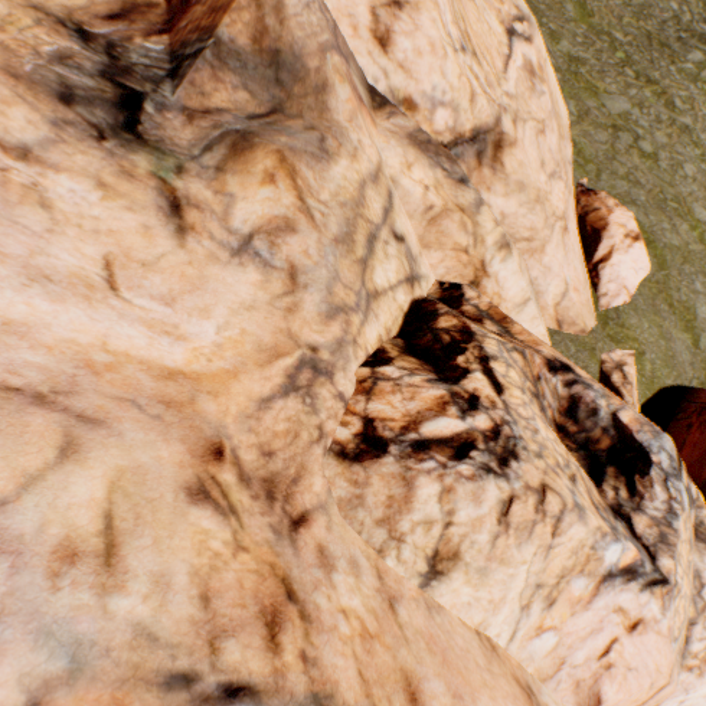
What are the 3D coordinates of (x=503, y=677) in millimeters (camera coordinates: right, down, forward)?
(1264, 2749, 3787)

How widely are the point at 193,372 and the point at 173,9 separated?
6.19 meters

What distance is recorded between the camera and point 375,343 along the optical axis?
592 cm

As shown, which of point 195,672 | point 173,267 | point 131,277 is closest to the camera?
point 195,672

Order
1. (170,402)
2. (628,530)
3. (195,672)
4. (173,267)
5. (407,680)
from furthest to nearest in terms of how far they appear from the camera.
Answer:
(628,530)
(173,267)
(170,402)
(407,680)
(195,672)

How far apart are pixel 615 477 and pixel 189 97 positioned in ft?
24.1

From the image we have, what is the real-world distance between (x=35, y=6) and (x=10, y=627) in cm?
740

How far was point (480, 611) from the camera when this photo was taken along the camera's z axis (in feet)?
13.6

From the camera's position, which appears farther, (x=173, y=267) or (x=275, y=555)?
(x=173, y=267)

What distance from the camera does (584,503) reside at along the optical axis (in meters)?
4.75

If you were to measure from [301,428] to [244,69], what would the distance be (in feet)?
16.6

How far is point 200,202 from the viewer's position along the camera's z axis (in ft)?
17.6

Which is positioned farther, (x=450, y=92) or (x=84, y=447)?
(x=450, y=92)

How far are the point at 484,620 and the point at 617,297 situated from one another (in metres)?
11.2

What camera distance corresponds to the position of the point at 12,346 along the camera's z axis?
3040mm

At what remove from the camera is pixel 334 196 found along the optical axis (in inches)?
241

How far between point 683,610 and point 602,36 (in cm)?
2295

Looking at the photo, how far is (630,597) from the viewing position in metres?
4.75

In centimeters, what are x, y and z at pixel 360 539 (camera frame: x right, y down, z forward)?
(7, 172, 412)

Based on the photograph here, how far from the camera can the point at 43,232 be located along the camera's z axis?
13.1ft

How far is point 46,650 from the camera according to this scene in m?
1.99

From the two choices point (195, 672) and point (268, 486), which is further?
point (268, 486)

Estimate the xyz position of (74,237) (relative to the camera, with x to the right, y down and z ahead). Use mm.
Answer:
(-2606, -1069, 4257)
